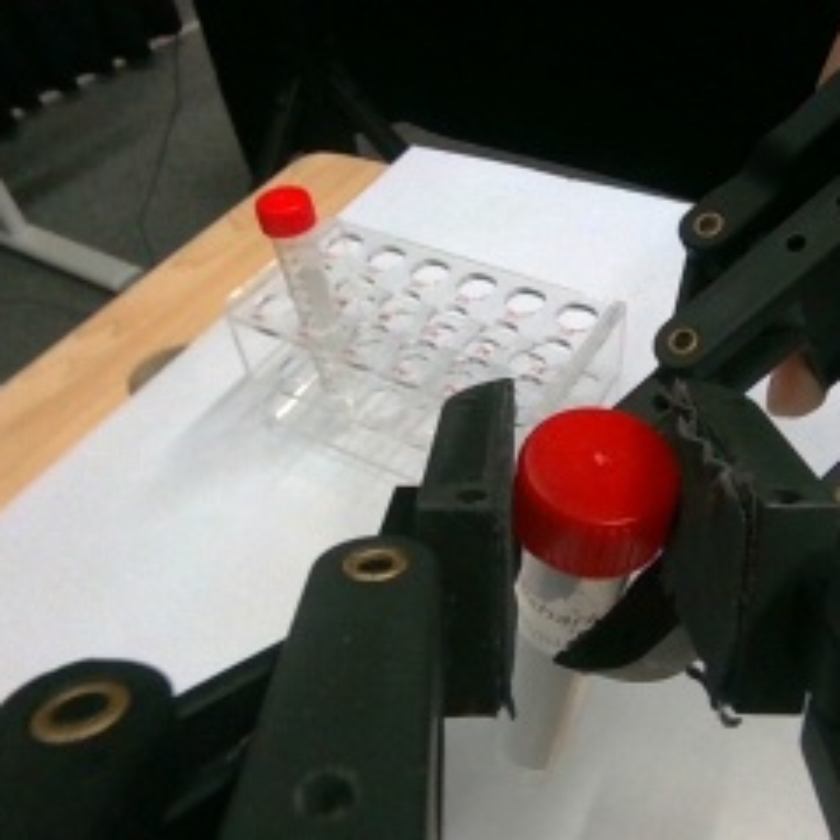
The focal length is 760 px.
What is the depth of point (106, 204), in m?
1.735
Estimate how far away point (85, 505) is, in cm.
34.7
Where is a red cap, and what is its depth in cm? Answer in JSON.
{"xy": [596, 463], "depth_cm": 9.1}
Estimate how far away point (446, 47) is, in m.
1.245
